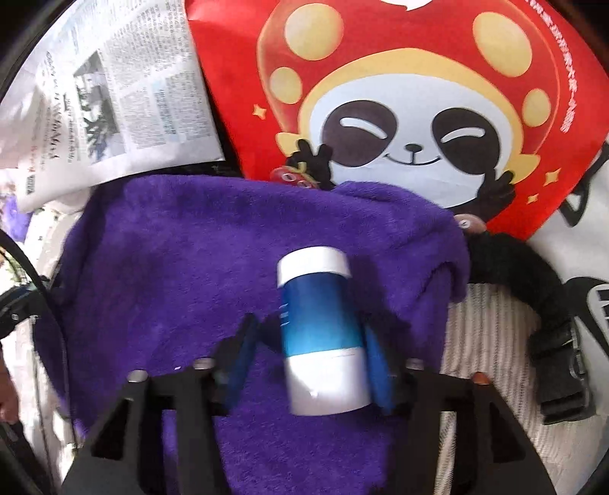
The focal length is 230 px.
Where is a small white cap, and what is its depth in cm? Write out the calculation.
Pixel: (318, 258)
Edges: (277, 269), (346, 259)
Span in pixels = sqrt((346 - 277)^2 + (269 - 259)^2) = 70 px
Actual span: about 3.4 cm
Distance = focal length * actual span / span in pixels = 230 * 3.4 / 70 = 11.2 cm
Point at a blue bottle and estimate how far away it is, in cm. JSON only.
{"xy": [326, 377], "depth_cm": 8.2}
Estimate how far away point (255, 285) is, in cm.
14.0
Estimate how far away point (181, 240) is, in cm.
16.1
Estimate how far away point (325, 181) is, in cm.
13.3
